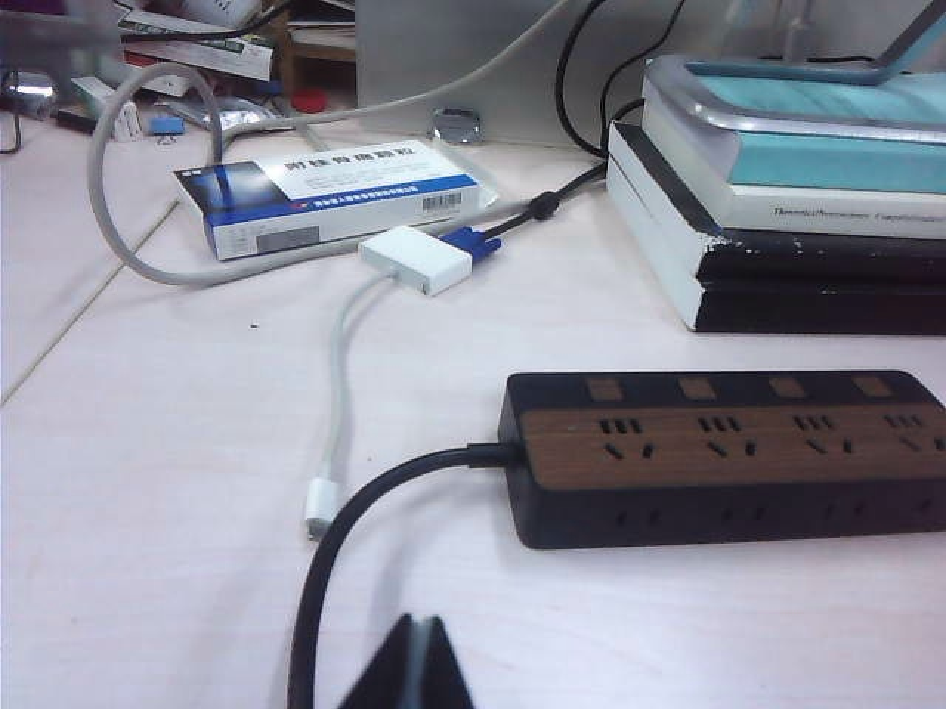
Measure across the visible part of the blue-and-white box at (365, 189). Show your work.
True span ~ 18.9 cm
Edge pixels: (201, 215), (468, 174)
Span in the image = sqrt((468 - 201)**2 + (215 - 174)**2) = 270 px
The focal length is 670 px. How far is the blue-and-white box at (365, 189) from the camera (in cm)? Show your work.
Depth = focal length * true span / span in the image = 670 * 18.9 / 270 = 46.9 cm
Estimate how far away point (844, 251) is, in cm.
38.4
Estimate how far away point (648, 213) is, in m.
0.456
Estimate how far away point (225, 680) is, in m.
0.211
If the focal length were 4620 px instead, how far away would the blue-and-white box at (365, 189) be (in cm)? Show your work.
Depth = focal length * true span / span in the image = 4620 * 18.9 / 270 = 323.4 cm
